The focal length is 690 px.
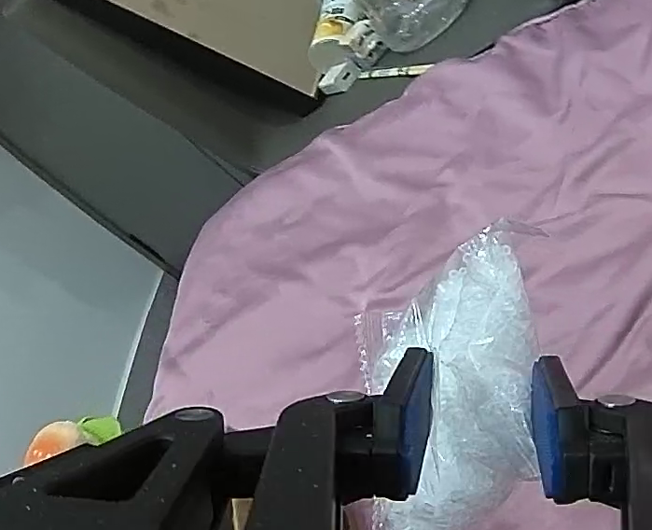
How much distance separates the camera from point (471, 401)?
0.139 meters

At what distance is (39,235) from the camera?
1615 mm

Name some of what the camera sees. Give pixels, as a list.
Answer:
- crinkly clear plastic bag [464,331]

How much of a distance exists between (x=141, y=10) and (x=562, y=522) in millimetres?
762

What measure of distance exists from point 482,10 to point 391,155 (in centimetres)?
22.6

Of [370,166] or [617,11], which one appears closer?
[617,11]

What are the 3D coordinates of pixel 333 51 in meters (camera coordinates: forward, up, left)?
(0.821, 0.257, -0.004)

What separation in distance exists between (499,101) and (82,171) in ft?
4.401

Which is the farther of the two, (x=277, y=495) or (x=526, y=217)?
(x=526, y=217)

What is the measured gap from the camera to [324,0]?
888mm

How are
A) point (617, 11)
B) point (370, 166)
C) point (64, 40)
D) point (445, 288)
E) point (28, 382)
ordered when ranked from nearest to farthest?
point (445, 288), point (617, 11), point (370, 166), point (64, 40), point (28, 382)

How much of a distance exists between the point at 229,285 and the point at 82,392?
1081 millimetres

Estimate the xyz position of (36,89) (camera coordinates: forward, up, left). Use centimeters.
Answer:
(142.3, 36.5, 65.9)

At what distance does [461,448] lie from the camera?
0.139 meters

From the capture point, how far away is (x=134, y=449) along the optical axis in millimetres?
89

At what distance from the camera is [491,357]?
0.140m

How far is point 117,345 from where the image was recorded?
1690 mm

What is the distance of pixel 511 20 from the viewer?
622 millimetres
